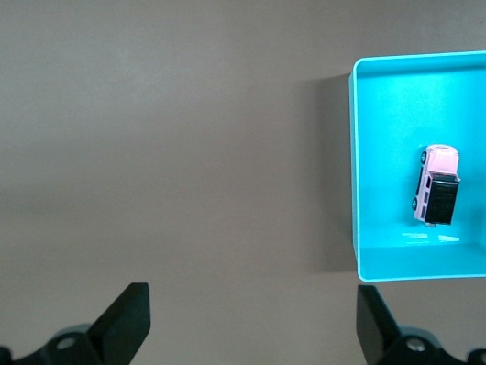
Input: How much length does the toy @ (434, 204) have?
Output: 0.13 meters
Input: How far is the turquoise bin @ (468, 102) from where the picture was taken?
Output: 0.56 meters
